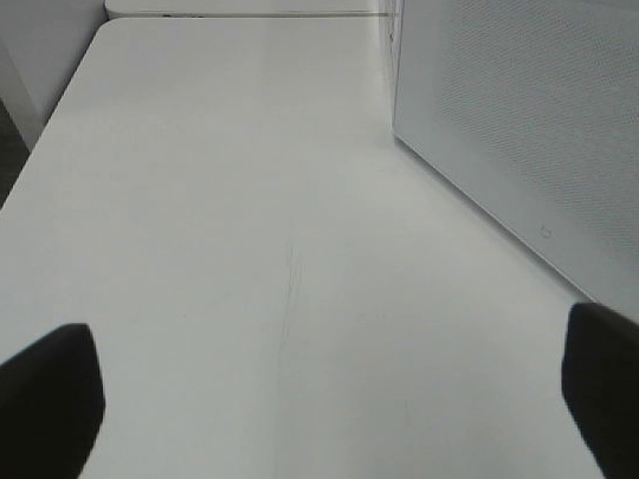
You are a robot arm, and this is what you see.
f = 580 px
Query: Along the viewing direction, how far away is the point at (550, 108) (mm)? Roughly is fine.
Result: 370 mm from the camera.
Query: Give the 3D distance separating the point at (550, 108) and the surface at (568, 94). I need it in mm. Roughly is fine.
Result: It's about 19 mm.
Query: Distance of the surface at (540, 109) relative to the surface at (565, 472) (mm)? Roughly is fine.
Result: 226 mm or so.
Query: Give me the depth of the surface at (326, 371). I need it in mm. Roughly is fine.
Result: It's 405 mm away.
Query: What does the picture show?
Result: Two dark gripper fingertips reach over an empty, pale flat surface with a grey panel standing at the right.
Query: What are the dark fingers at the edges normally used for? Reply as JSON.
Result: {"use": "gripping objects"}
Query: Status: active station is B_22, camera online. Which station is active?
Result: The active station is B_22.
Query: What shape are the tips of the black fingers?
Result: Rounded
